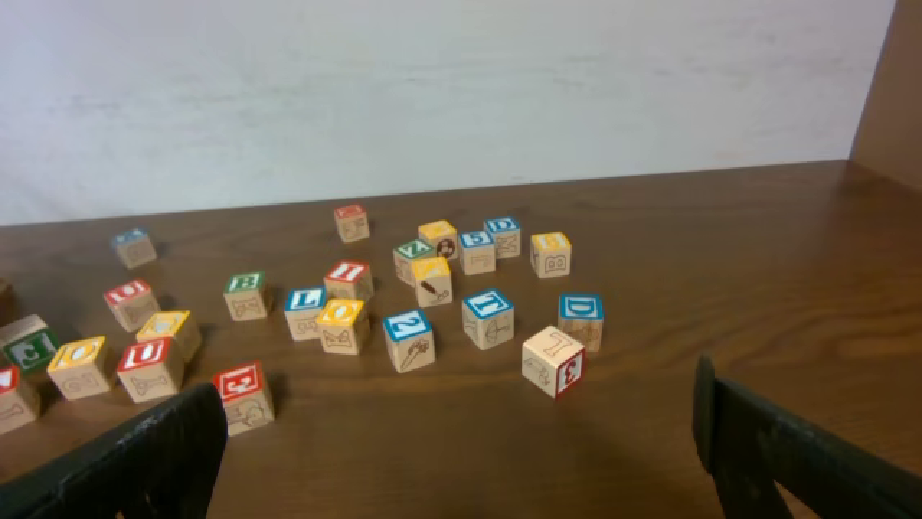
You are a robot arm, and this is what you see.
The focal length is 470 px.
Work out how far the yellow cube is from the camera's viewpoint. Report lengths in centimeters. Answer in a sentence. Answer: That's 32.2 centimeters.
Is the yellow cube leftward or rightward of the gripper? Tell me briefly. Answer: Left!
